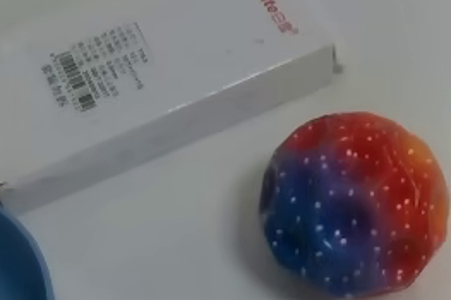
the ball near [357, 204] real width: 7 cm.
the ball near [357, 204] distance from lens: 35 cm.
